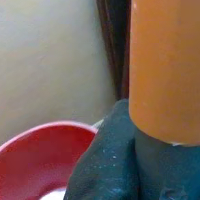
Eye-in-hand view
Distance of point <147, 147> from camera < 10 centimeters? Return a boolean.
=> true
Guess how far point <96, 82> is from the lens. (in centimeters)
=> 88.5 centimeters
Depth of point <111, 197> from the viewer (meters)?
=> 0.059 meters
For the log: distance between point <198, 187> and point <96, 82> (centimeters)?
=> 82.6 centimeters
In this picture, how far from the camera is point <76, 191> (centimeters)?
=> 6.2 centimeters
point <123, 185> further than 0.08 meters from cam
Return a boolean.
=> false
